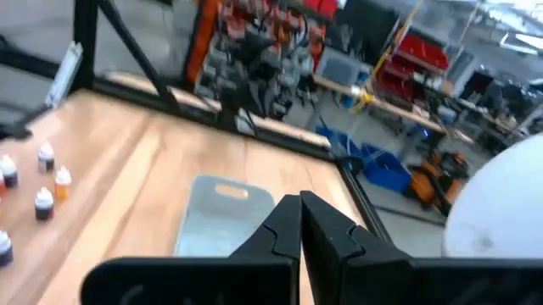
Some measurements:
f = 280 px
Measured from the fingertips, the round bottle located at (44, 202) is forty centimetres away.
